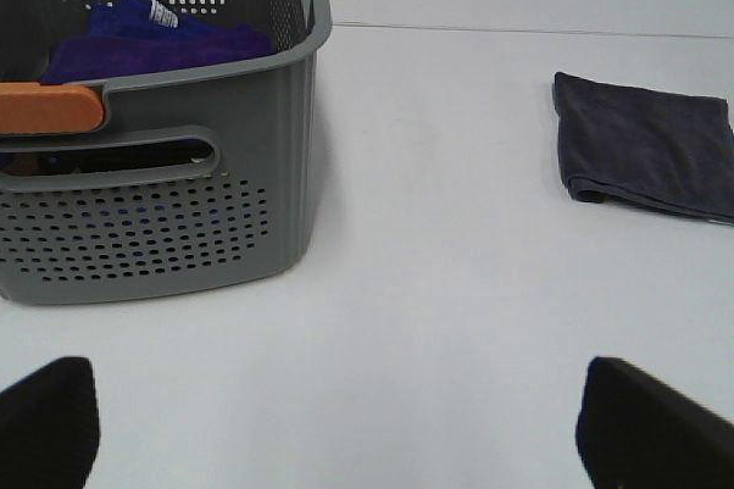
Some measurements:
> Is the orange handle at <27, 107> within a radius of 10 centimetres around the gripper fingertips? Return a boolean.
false
